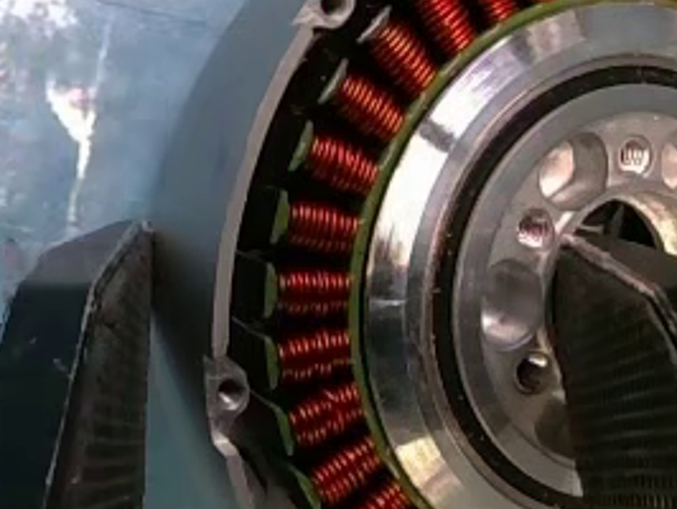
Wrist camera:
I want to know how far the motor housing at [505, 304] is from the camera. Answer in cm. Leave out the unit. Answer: 10.3
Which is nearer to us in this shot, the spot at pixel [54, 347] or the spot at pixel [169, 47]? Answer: spot at pixel [54, 347]
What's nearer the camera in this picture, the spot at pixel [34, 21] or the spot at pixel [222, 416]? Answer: spot at pixel [222, 416]
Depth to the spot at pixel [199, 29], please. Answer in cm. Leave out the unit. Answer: 12.2
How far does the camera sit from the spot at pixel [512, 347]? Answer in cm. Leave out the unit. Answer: 10.4
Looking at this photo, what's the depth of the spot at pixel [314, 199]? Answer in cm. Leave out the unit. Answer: 9.9
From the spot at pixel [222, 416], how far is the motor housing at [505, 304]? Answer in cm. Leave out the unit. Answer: 3.1
